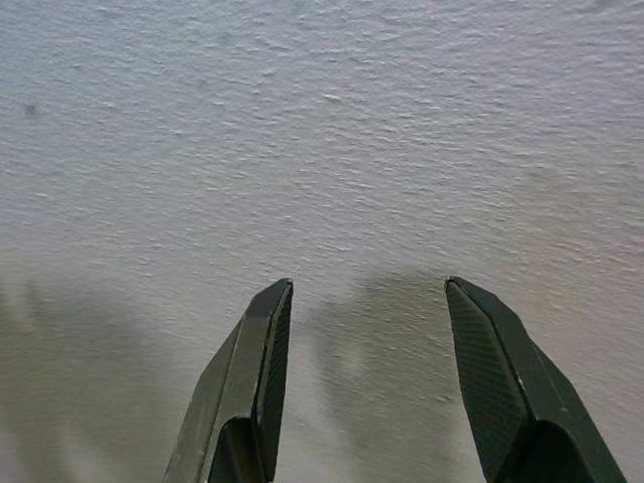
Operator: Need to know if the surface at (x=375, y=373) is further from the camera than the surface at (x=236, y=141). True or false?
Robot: true
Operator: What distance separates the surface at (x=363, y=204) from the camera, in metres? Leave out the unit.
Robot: 0.165
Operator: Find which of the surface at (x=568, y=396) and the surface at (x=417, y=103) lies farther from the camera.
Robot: surface at (x=417, y=103)
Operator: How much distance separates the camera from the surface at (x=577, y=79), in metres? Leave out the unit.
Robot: 0.127
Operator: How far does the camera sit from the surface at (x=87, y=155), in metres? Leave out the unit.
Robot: 0.186
